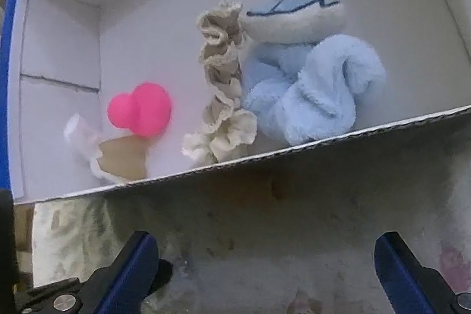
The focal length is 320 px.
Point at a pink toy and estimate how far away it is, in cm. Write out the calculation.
Location: (143, 112)
Edges: (131, 131), (150, 82)
Size in the image = sqrt((150 - 131)^2 + (131 - 82)^2) = 53 px
Actual size: about 4.1 cm
Depth = focal length * actual size / size in the image = 320 * 4.1 / 53 = 24.8 cm
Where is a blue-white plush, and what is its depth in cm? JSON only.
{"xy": [286, 19], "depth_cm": 16.8}
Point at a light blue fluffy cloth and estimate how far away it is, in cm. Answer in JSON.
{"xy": [301, 91], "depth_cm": 15.8}
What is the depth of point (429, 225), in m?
0.156
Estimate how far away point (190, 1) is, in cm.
25.2
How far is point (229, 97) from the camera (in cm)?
17.3
